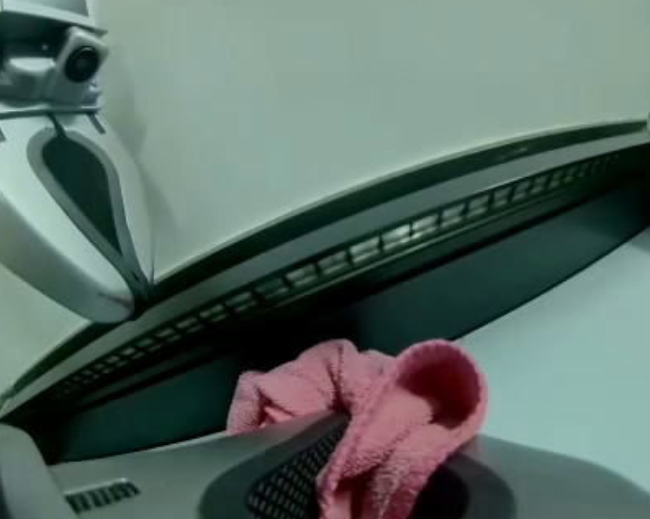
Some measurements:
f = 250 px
Prompt: I'd like the distance from the camera to pixel (192,419).
A. 26.5 cm
B. 13.1 cm
Response: B.

Prompt: What's the camera's distance to pixel (595,303)?
A. 19.0 cm
B. 10.1 cm
Response: B.

Prompt: Which one is closer up, pixel (485,306) or pixel (202,254)?
A. pixel (202,254)
B. pixel (485,306)
Response: B.

Prompt: Tell me which of pixel (560,418) and pixel (215,89) is more distant from the lens.
A. pixel (215,89)
B. pixel (560,418)
Response: A.

Prompt: depth of pixel (161,125)
A. 4.7 cm
B. 15.7 cm
C. 28.8 cm
D. 8.6 cm
Response: B.

Prompt: How far does pixel (192,419) sit from pixel (560,418)?
A. 20.4 cm
B. 14.2 cm
C. 9.9 cm
D. 29.3 cm
Response: A.

Prompt: I need the actual distance from pixel (161,125) to pixel (215,89), not the on-screen one.
A. 2.8 cm
B. 4.5 cm
Response: B.

